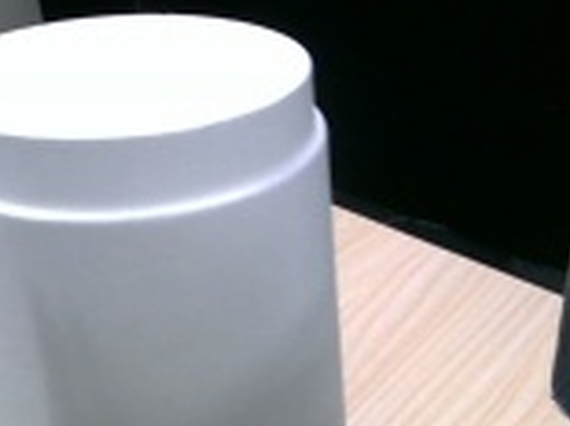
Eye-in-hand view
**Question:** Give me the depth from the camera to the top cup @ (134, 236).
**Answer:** Maybe 10.7 cm.

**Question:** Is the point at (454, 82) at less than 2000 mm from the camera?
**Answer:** Yes.

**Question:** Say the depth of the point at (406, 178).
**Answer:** Estimated at 131.8 cm.

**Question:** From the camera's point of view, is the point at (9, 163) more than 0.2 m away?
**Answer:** No.

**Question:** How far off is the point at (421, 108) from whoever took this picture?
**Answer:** It's 124.8 cm away.

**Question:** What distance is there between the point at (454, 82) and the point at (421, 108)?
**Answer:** I get 6.8 cm.

